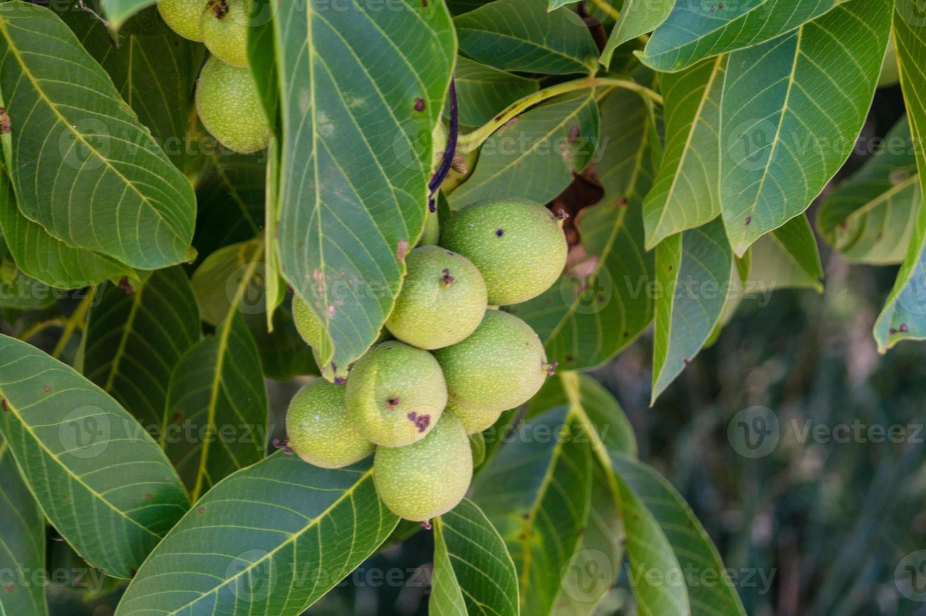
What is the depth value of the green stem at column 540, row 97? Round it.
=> Roughly 54 cm
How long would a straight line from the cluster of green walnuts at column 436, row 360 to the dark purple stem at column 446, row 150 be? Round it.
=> Roughly 8 cm
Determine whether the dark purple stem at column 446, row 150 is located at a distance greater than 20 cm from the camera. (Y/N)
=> Y
